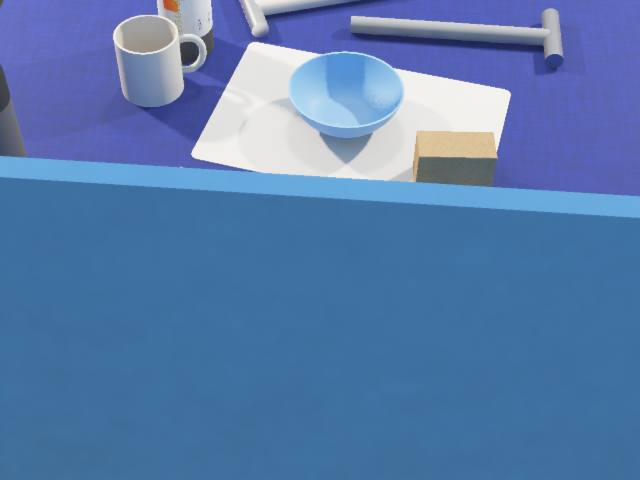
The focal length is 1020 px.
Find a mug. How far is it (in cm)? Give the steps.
Position in the image: (156, 68)
Edge pixels: (155, 15), (169, 102)
Size in pixels = sqrt((169 - 155)^2 + (102 - 15)^2) = 88 px
Real size ≈ 12.2 cm
Depth = focal length * real size / size in pixels = 1020 * 12.2 / 88 = 141.4 cm
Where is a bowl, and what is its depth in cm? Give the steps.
Position in the image: (346, 93)
Edge pixels: (289, 95), (403, 95)
Size in pixels = 403 - 289 = 114 px
Real size ≈ 15.5 cm
Depth = focal length * real size / size in pixels = 1020 * 15.5 / 114 = 138.7 cm
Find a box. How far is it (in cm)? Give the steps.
Position in the image: (455, 158)
Edge pixels: (414, 157), (496, 159)
Size in pixels = sqrt((496 - 414)^2 + (159 - 157)^2) = 82 px
Real size ≈ 10.2 cm
Depth = focal length * real size / size in pixels = 1020 * 10.2 / 82 = 126.9 cm
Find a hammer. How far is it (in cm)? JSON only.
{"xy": [472, 32], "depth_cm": 151.5}
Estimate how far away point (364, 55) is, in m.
1.422
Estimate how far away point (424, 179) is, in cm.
130.2
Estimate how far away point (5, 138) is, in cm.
121.6
